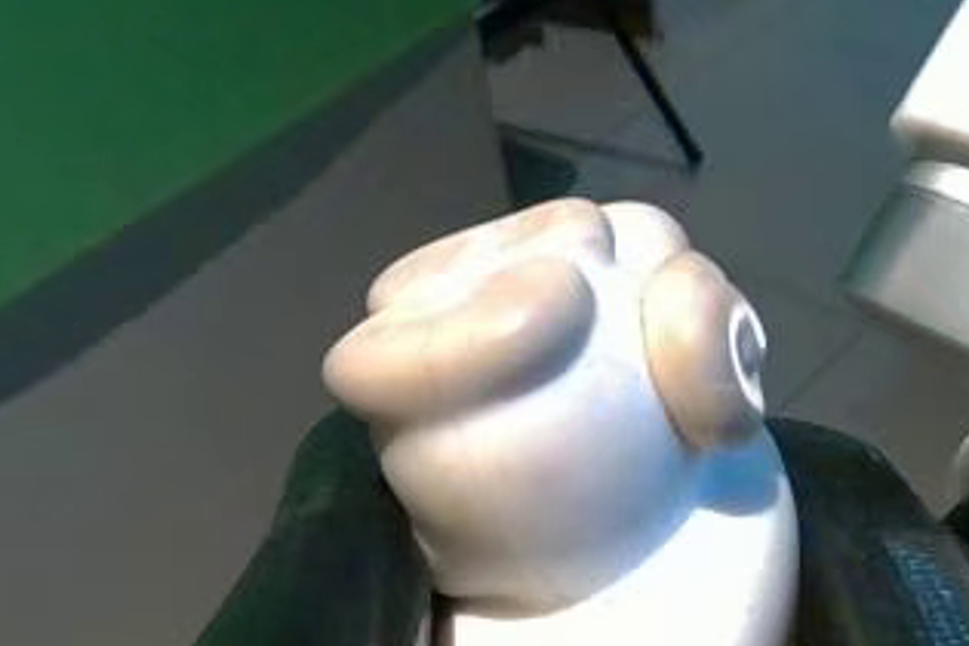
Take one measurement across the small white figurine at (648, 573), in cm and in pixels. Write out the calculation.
Actual size ≈ 2.2 cm
Endpoints: (444, 610), (795, 548)
Size in the image = √((795 − 444)² + (610 − 548)²) = 356 px
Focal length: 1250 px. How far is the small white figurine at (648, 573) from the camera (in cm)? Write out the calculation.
Depth = focal length × actual size ÷ size in the image = 1250 × 2.2 ÷ 356 = 7.7 cm
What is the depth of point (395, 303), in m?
0.08
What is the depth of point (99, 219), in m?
0.61
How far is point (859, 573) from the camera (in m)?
0.07
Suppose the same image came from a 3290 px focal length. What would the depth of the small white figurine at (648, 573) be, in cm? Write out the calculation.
Depth = focal length × actual size ÷ size in the image = 3290 × 2.2 ÷ 356 = 20.3 cm
